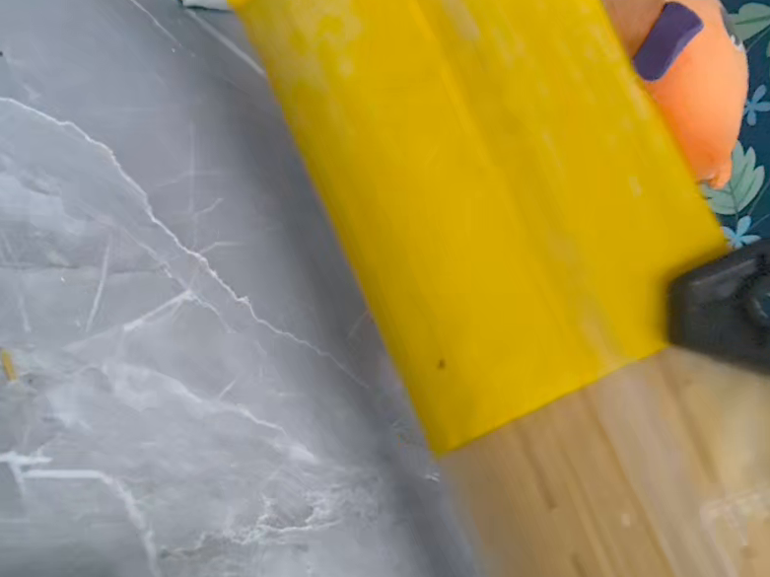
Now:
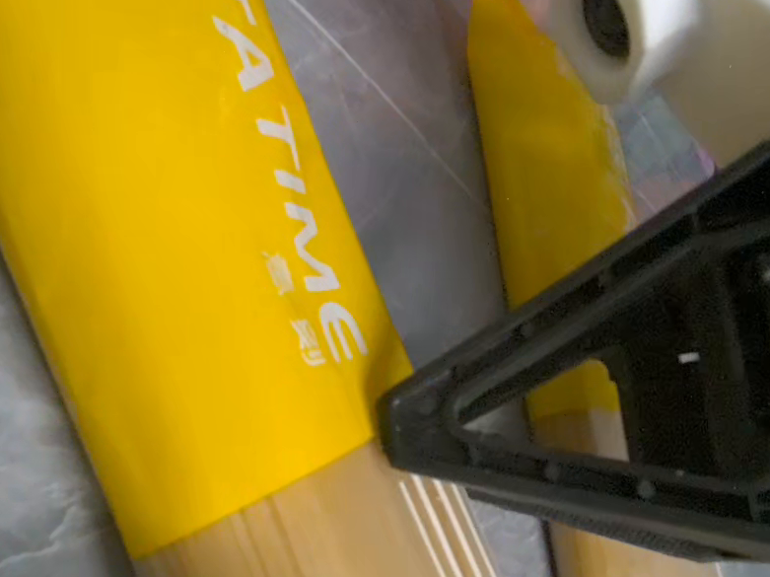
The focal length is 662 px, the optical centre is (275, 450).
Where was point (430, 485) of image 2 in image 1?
moved
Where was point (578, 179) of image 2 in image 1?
hidden
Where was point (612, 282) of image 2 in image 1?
moved
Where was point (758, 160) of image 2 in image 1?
moved
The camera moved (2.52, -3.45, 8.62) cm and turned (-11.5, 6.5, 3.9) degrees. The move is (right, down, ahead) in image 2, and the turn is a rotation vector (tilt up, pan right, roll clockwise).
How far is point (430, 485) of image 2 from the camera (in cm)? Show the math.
In image 1: it moved, so can't triangulate
Estimated depth ≈ 13.6 cm
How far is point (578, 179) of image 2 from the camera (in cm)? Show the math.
In image 1: hidden, so can't triangulate
Estimated depth ≈ 23.7 cm
